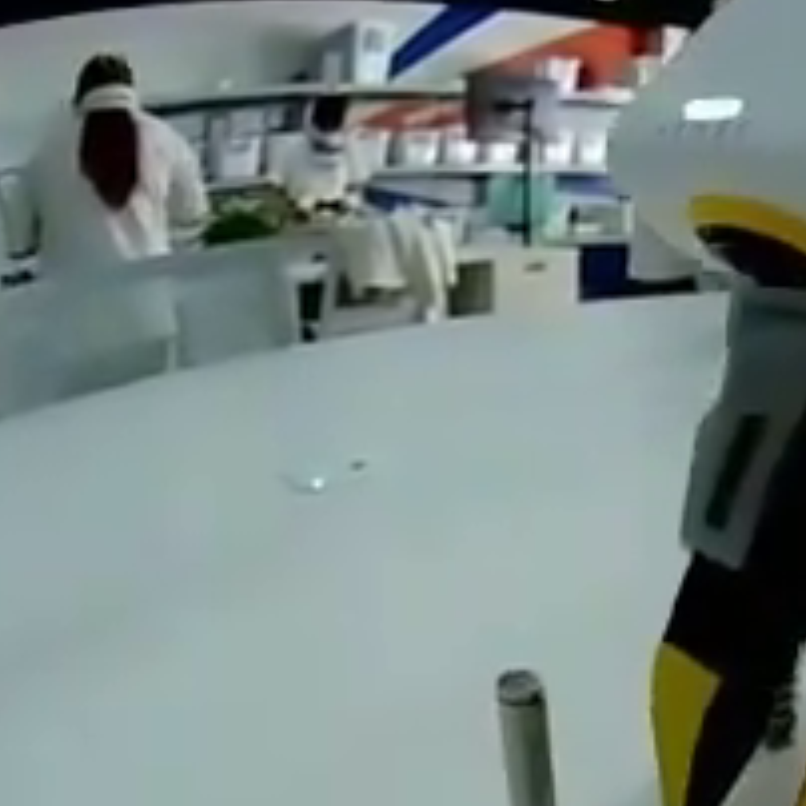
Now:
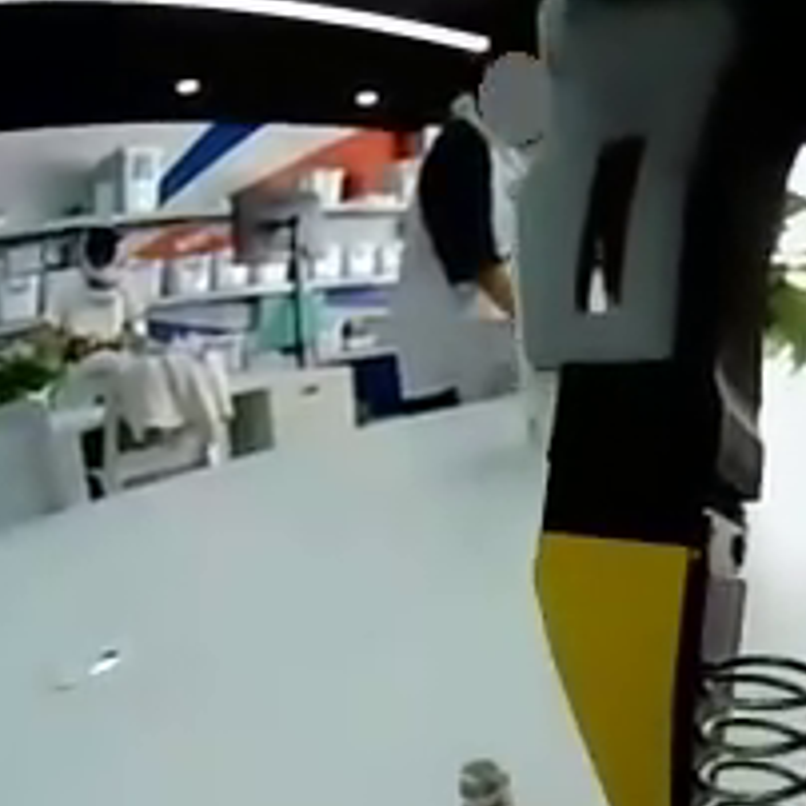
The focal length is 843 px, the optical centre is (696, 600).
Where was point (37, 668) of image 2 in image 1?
[283, 478]
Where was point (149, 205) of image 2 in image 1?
[379, 78]
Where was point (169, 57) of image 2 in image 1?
out of view
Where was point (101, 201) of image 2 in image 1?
[329, 71]
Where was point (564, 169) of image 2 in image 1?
moved
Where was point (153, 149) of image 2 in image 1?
[386, 25]
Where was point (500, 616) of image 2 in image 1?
hidden
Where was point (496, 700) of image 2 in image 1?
hidden
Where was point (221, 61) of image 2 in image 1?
out of view
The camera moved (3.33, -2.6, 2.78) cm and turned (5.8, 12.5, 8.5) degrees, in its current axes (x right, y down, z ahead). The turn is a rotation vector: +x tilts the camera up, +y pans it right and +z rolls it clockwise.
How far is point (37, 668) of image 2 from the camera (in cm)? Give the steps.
Match in image 1: (283, 478)
Lens distortion: too large to triangulate
Estimated depth ≈ 40.5 cm
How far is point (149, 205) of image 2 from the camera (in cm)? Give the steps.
Match in image 1: (379, 78)
Lens distortion: too large to triangulate
Estimated depth ≈ 296.2 cm
